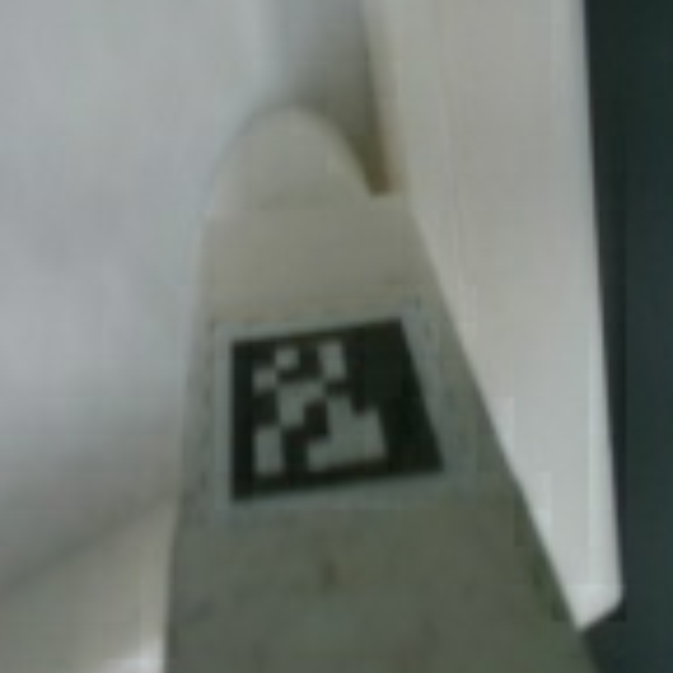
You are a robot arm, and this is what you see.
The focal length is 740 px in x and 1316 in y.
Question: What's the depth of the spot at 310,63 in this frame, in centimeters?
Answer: Around 13.2 cm

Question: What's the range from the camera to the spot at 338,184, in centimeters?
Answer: Around 12.0 cm

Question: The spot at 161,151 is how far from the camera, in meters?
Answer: Around 0.131 m

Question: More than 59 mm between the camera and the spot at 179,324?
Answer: Yep

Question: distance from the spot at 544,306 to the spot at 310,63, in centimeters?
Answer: Around 4.7 cm

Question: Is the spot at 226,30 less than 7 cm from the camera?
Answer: Nope

